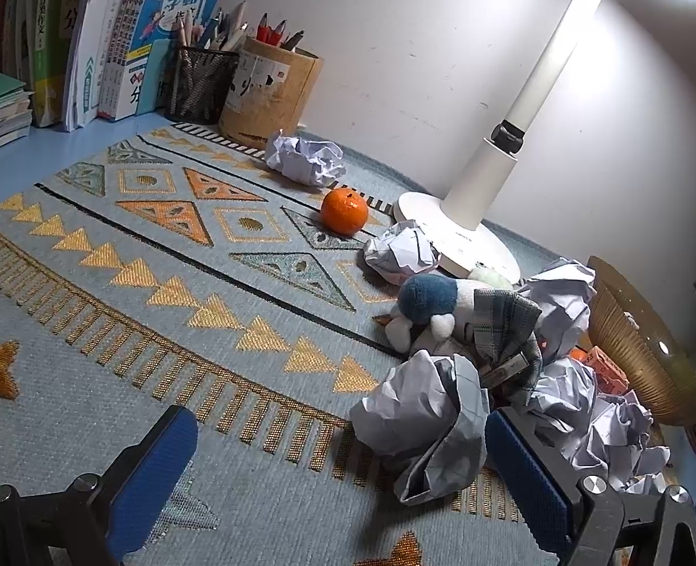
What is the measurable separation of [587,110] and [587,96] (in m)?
0.021

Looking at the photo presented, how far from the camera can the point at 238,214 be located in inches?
9.88

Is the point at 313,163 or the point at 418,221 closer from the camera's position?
the point at 313,163

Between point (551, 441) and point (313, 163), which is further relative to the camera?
point (313, 163)

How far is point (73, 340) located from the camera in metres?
0.123

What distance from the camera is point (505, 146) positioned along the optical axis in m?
0.329

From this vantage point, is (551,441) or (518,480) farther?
(551,441)

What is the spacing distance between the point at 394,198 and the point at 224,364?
0.302 m

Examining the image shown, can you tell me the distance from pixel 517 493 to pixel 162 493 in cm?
9.8

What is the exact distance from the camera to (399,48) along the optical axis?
352mm

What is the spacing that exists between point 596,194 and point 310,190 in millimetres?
387

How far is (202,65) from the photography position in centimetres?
33.0

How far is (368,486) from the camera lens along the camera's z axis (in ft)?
0.438

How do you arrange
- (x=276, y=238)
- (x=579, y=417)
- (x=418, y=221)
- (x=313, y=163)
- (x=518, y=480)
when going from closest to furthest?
1. (x=518, y=480)
2. (x=579, y=417)
3. (x=276, y=238)
4. (x=313, y=163)
5. (x=418, y=221)

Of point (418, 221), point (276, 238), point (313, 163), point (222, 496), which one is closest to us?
point (222, 496)

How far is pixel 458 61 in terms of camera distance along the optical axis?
1.136 ft

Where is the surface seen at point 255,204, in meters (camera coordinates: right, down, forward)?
(-0.074, -0.064, 0.271)

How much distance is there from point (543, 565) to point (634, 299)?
45.9cm

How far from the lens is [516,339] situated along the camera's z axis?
0.165 metres

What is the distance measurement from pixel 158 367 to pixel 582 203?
0.511m

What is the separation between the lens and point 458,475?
12.6cm

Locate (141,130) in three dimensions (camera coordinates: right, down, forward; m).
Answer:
(-0.219, -0.168, 0.304)

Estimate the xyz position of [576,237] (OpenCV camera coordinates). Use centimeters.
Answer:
(33.0, -7.1, 42.7)
